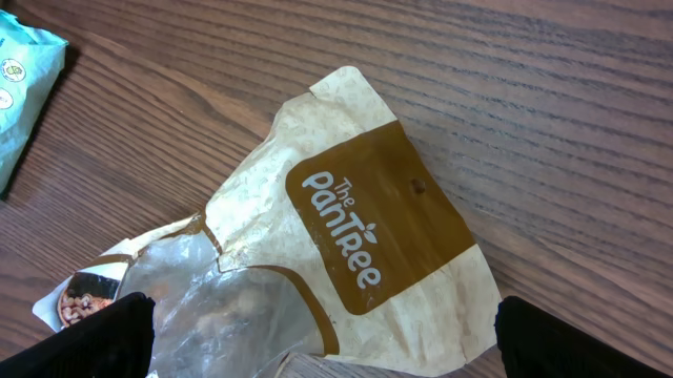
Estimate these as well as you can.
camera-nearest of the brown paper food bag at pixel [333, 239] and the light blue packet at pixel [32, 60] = brown paper food bag
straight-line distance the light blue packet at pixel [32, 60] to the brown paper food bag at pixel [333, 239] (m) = 0.21
